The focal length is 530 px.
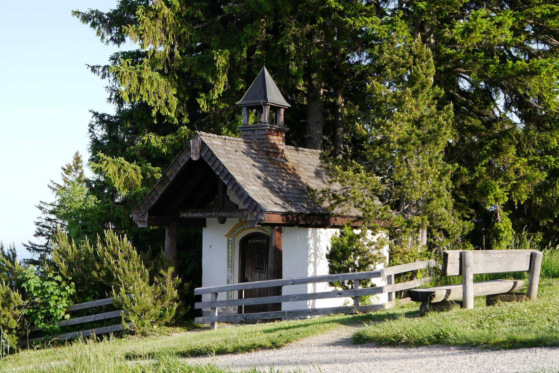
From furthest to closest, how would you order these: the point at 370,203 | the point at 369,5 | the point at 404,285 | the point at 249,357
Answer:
the point at 369,5 > the point at 370,203 > the point at 404,285 > the point at 249,357

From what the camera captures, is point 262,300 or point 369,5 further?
point 369,5

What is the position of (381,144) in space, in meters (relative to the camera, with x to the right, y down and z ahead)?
(2.65, -1.09, 13.68)

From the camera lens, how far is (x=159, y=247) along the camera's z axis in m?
20.5

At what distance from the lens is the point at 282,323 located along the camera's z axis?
10.6m

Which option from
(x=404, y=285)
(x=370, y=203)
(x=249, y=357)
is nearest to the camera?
(x=249, y=357)

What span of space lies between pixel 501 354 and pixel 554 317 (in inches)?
72.8

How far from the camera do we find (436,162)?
542 inches

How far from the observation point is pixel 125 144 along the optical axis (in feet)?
69.4

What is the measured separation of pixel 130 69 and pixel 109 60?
4006 millimetres

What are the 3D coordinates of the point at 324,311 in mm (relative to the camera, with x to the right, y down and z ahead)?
(966, 2669, 11328)

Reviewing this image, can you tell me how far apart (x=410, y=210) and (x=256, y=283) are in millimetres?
5704

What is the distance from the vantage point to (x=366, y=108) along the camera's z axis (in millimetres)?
22031

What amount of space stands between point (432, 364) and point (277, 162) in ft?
31.8

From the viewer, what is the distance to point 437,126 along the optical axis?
13.7 metres

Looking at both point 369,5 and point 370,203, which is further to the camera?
point 369,5

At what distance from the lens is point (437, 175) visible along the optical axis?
13.2m

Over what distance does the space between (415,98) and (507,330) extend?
846cm

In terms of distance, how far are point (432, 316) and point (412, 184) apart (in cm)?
525

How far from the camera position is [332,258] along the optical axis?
13.0 metres

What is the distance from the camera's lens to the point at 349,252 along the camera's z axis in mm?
12789

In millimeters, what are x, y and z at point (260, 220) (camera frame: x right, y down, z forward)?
(-451, 786, 12203)

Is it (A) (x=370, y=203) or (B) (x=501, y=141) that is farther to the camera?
(B) (x=501, y=141)
